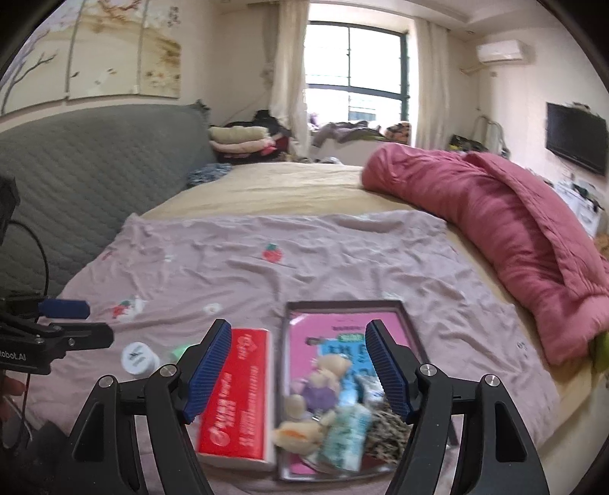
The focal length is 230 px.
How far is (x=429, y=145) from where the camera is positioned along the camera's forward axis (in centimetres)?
249.2

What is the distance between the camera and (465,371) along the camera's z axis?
0.294 m

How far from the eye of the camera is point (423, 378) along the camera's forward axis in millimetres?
68

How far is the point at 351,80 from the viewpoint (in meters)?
2.756

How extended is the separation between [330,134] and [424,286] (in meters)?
2.734

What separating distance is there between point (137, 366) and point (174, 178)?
1294 mm

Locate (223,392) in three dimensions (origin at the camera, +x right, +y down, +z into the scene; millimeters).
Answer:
(-85, 146, 221)

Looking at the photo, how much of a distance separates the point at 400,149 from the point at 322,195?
1.614 ft

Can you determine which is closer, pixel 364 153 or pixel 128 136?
pixel 128 136

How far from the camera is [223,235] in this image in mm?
703

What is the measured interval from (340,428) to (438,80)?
11.832 ft

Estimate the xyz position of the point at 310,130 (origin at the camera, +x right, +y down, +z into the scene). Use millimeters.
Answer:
(115, -1538, 2468)

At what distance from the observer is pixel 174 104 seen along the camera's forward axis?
4.624 ft

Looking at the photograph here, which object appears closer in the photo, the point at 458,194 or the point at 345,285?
the point at 345,285

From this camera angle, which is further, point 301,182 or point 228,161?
point 228,161

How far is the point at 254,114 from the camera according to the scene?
2.467m

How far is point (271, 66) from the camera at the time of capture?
2.123 metres

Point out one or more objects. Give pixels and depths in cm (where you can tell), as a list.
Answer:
- pink quilt [506, 229]
- red box [238, 396]: 21.9 cm
- round white lid [139, 359]: 23.4 cm
- pale green tissue pack [346, 434]: 19.6 cm
- dark-rimmed tray [409, 328]: 38.5 cm
- small teddy bear [324, 385]: 23.1 cm
